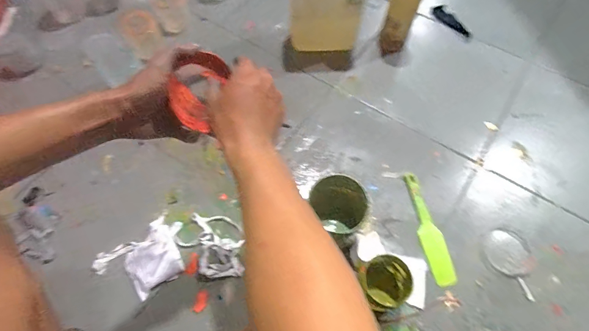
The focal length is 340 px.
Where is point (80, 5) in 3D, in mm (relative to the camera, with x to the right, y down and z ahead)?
(-688, -514, 1099)

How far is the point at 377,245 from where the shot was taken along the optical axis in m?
0.724

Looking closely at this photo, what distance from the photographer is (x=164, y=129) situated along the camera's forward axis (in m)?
0.412

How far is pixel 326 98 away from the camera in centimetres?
88.8

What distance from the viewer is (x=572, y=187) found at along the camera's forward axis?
772 millimetres

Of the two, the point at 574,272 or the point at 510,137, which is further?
the point at 510,137

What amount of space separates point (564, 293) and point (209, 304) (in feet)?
2.316

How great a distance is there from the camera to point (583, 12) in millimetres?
1037

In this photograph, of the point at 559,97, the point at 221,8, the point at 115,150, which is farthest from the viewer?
the point at 221,8

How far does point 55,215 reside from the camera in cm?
72.5

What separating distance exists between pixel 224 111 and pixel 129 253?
1.541ft

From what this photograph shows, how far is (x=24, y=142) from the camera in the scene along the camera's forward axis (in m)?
0.331

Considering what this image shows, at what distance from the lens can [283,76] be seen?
947 mm

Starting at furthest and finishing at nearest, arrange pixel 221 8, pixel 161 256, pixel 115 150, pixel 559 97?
pixel 221 8, pixel 559 97, pixel 115 150, pixel 161 256

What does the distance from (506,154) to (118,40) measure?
106.1 centimetres

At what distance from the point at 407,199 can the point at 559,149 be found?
1.291ft

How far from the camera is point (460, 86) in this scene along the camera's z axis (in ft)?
2.952

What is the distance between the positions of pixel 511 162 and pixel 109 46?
1.094m

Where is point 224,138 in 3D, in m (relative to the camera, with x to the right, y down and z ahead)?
(-0.071, -0.027, 0.348)

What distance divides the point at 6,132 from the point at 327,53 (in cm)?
79.2

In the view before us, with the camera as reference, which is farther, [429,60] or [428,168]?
[429,60]

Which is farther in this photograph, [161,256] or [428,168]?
[428,168]

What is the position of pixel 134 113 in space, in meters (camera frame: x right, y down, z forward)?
(-0.175, -0.057, 0.375)
